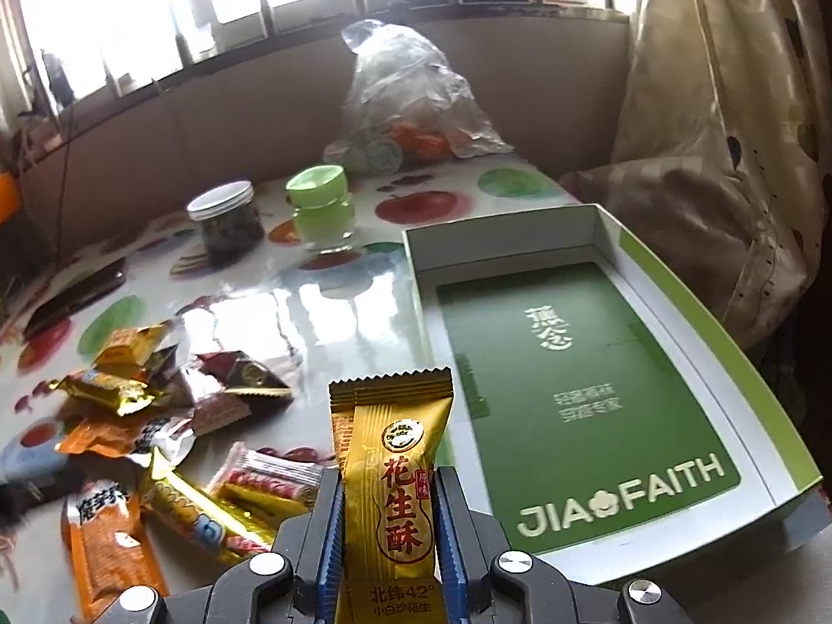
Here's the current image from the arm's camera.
Input: Which side of the frame should the arm head for if it wants to touch the dark jar at (225, 221): left or right? Return JSON.
Output: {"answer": "left"}
Input: At a constant speed, which of the green-lidded jar at (320, 204) or the gold peanut-candy packet at (395, 493) would the camera reach later if heading straight for it? Return JSON.
Output: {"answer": "the green-lidded jar"}
Input: Which direction should a lid resting on the gold peanut-candy packet at (395, 493) be shifted in the image to cover the dark jar at (225, 221) instead, left or right? Return JSON.
Output: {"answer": "left"}
Input: Which side of centre, right or left, is the only one the part of the open green box at (588, 382) is present in? Return JSON.
Output: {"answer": "right"}
Input: In a re-render with exponential distance fog, which would show weaker contrast, the green-lidded jar at (320, 204) or the gold peanut-candy packet at (395, 493)? Return JSON.
Output: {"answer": "the green-lidded jar"}
